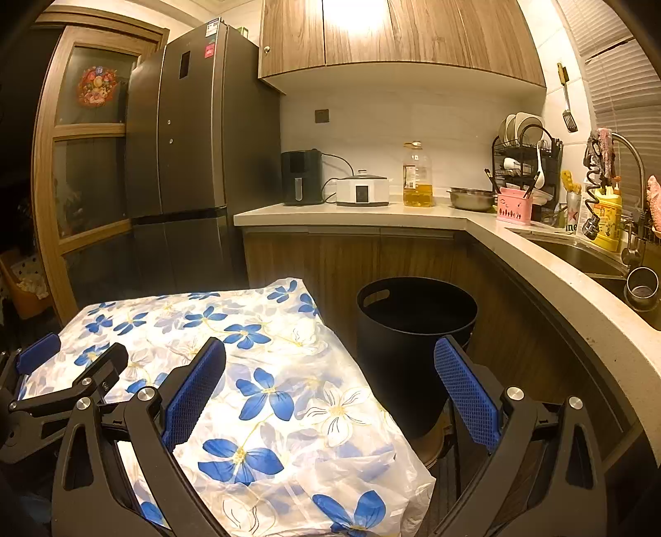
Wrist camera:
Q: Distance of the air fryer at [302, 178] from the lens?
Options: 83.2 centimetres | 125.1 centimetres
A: 125.1 centimetres
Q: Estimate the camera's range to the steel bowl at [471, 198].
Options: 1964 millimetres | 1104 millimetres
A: 1104 millimetres
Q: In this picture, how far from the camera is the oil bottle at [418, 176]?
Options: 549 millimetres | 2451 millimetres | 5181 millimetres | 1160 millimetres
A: 1160 millimetres
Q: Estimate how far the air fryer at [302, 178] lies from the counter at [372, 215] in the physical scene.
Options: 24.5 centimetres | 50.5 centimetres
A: 50.5 centimetres
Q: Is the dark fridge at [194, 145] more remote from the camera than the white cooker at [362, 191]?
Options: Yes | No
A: No
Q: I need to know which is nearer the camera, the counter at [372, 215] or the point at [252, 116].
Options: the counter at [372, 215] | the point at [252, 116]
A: the counter at [372, 215]
